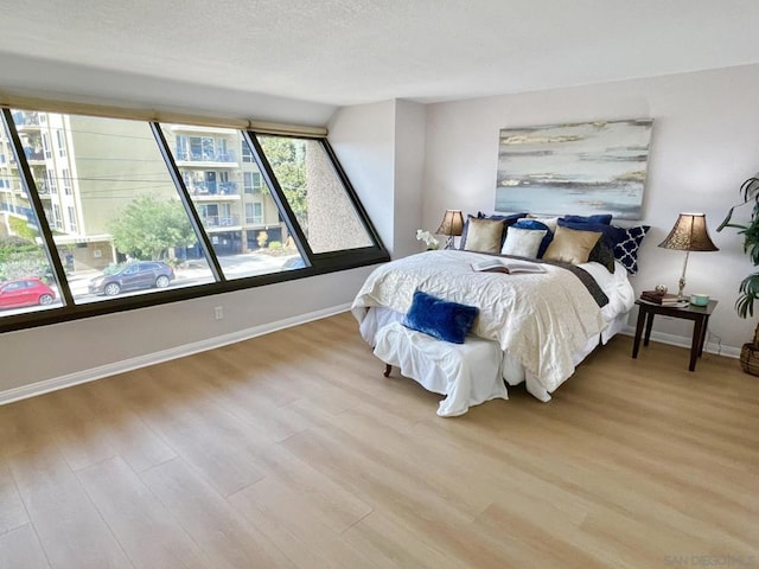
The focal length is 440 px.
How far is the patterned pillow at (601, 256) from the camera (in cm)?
370.1
